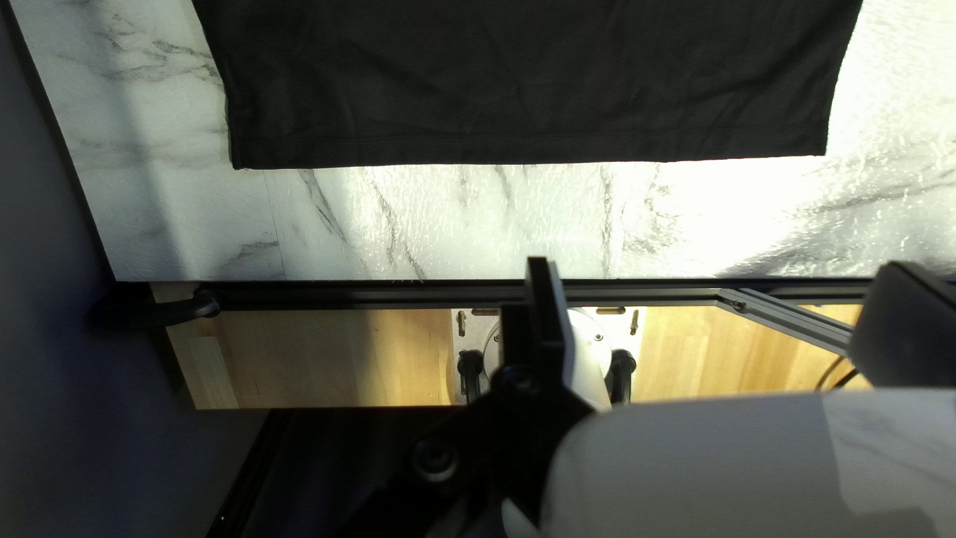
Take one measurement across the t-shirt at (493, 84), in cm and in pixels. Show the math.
Physical span ≈ 46.5 cm
Edges: (224, 84), (834, 84)
Apparent span = 834 - 224 = 610 px
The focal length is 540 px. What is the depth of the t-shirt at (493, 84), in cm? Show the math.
Depth = focal length × physical span / apparent span = 540 × 46.5 / 610 = 41.2 cm
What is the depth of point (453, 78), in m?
0.410
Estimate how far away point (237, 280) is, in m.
0.501
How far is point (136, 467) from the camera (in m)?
0.547
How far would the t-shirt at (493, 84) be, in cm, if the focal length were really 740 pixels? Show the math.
Depth = focal length × physical span / apparent span = 740 × 46.5 / 610 = 56.4 cm
